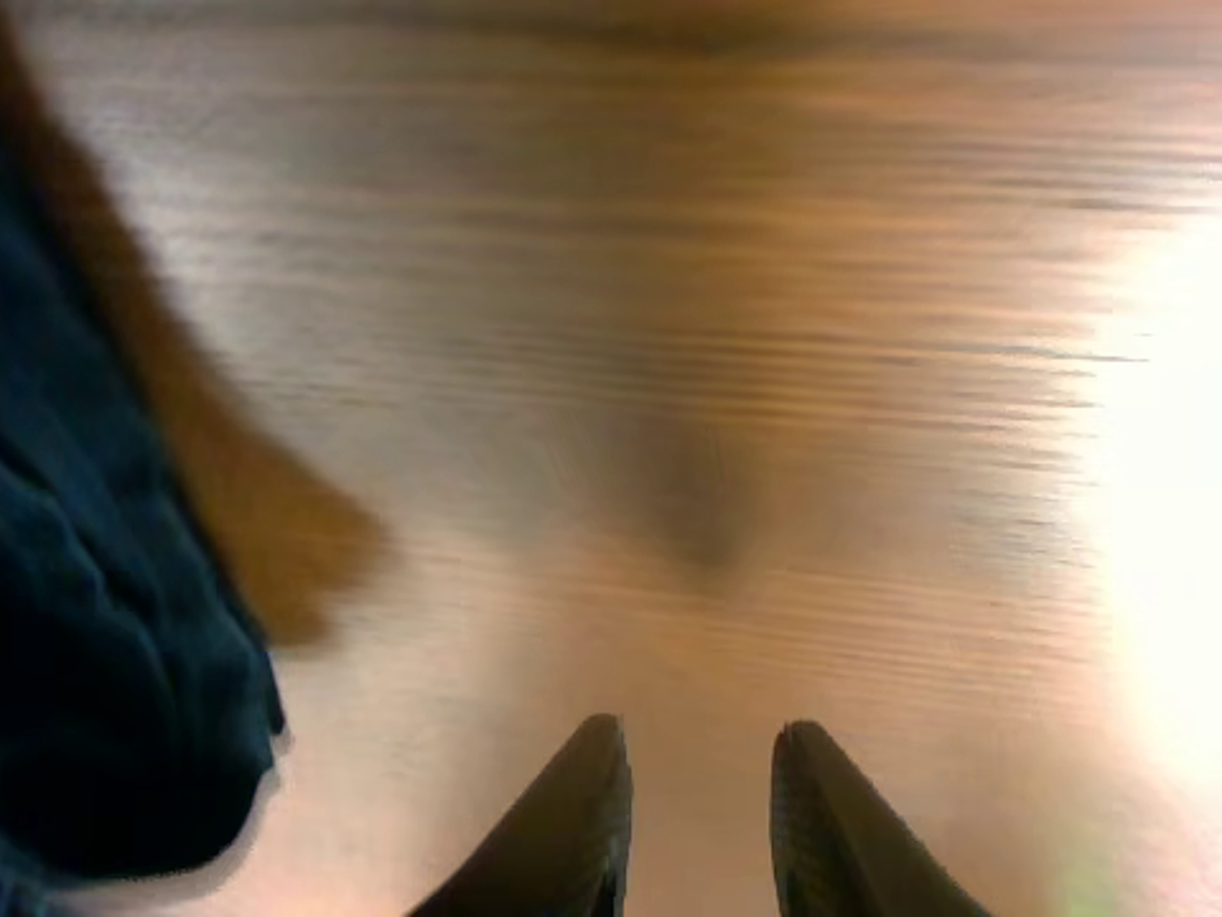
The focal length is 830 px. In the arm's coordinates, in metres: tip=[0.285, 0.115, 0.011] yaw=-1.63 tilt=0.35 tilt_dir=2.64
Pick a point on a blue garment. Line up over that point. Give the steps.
Blue garment: pixel (19, 500)
Spot straight below the gripper: (723, 604)
Gap right in the picture ≈ -0.098 m
Gap up in the picture ≈ 0.008 m
Picture right, in the arm's axes = (cos(yaw), sin(yaw)) = (cos(-1.63), sin(-1.63)) = (-0.059, -0.998)
Picture up, in the arm's axes = (-sin(yaw), cos(yaw)) = (0.998, -0.059)
Move = gap right × picture right + gap up × picture up = -0.098 × (-0.059, -0.998) + 0.008 × (0.998, -0.059) = (0.014, 0.097) m
Goal = tip + move = (0.285, 0.115) + (0.014, 0.097) = (0.299, 0.212) m
Distance to move = √(0.014² + 0.097²) = 0.098 m
Lined up before the move (within 0.02 m)? 0.098 ≥ 0.02, so no
